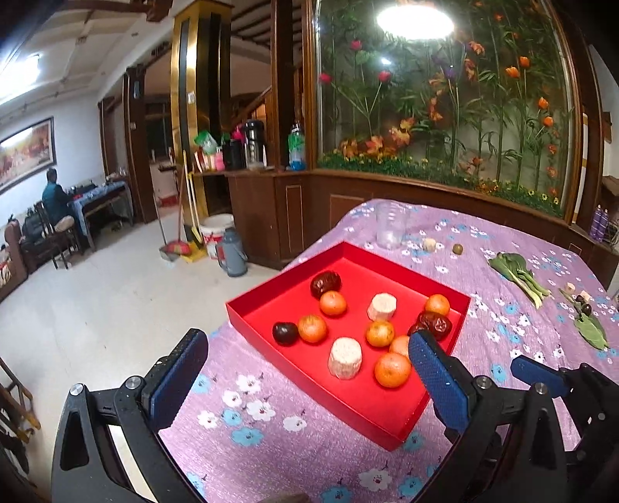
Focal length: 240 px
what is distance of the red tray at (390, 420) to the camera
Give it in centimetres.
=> About 17.6cm.
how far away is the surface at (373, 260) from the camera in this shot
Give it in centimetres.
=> About 38.2cm.
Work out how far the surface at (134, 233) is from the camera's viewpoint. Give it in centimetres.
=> About 261.0cm.
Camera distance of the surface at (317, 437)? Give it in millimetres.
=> About 169mm.
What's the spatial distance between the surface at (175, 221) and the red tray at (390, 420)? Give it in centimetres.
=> About 336.3cm.
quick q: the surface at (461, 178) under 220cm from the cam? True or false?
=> True.
